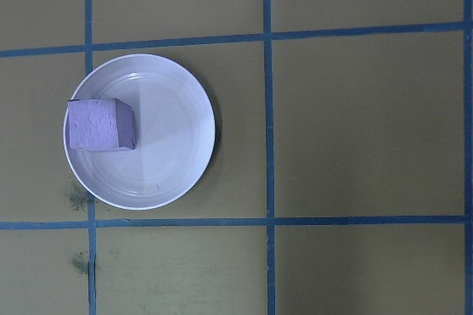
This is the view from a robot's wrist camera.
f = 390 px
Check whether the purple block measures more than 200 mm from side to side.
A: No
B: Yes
A: No

